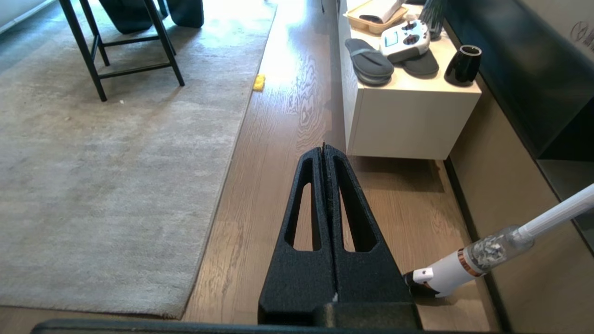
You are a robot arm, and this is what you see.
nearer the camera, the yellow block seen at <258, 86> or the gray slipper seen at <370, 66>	gray slipper
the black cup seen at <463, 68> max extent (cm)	13
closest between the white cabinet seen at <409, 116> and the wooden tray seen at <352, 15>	white cabinet
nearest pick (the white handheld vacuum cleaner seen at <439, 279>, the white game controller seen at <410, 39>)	white handheld vacuum cleaner
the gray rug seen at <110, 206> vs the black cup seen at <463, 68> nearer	black cup
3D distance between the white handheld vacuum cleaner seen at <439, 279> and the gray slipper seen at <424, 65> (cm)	66
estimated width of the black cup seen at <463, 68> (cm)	9
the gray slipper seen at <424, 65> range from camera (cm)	97
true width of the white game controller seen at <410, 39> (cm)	16
